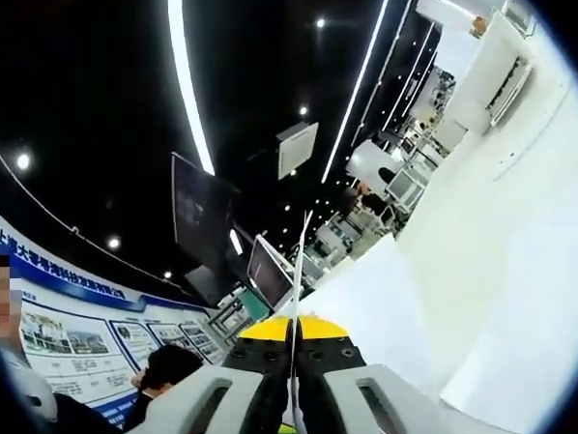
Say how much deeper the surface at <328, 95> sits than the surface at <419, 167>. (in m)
The gap is 0.52 m.

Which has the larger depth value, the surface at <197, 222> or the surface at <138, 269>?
The surface at <138, 269> is farther.

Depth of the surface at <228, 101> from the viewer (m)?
Somewhere near 2.17 m.

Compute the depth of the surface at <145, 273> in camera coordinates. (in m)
Maybe 2.86 m.

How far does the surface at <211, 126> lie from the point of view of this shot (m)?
Roughly 2.25 m.

